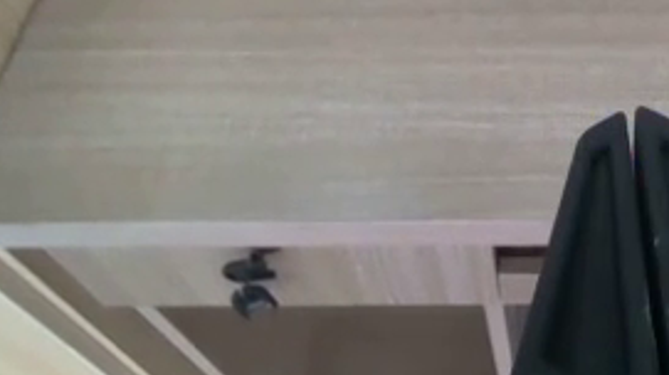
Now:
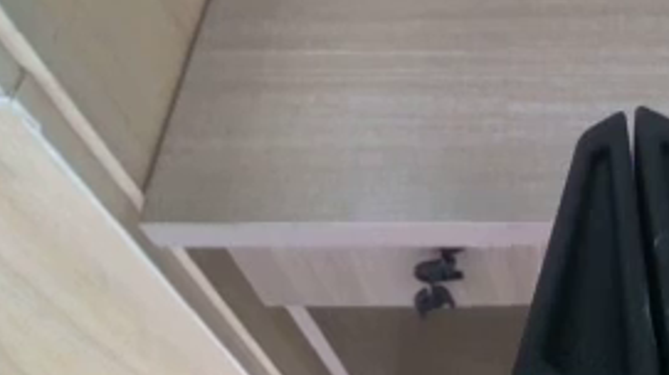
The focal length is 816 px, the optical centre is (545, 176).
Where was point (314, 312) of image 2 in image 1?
[166, 312]
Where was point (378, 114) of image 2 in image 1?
[188, 114]
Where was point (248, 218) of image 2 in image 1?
[42, 218]
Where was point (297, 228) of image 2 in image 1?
[91, 228]
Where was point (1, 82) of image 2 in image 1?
out of view
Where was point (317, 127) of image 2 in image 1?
[125, 127]
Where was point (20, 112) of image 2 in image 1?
out of view
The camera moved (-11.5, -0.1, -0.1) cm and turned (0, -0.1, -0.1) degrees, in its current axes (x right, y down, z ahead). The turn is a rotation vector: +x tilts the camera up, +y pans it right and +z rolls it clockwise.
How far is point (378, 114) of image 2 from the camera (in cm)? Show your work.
Same point in image 1: (188, 114)
Lens distortion: small
Without the rotation = (188, 114) rotated by (0, 0.1, 0.1) degrees = (190, 113)
Disparity in x = 190 - 378 = -188 px
Pixels from centre = 190 - 545 = -355 px
Depth = (focal length * move right - pixels from centre * move ahead) / disparity = (816 * (-11.5) - (-355) * (-0.1)) / (-188) = (-9384 - 35.5) / (-188) = -9419.5 / (-188) = 50.1 cm
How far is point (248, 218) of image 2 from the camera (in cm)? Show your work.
Same point in image 1: (42, 218)
Lens distortion: small
Without the rotation = (42, 218) rotated by (0, 0.1, 0.1) degrees = (44, 217)
Disparity in x = 44 - 248 = -204 px
Pixels from centre = 44 - 545 = -501 px
Depth = (focal length * move right - pixels from centre * move ahead) / disparity = (816 * (-11.5) - (-501) * (-0.1)) / (-204) = (-9384 - 50.1) / (-204) = -9434.1 / (-204) = 46.2 cm
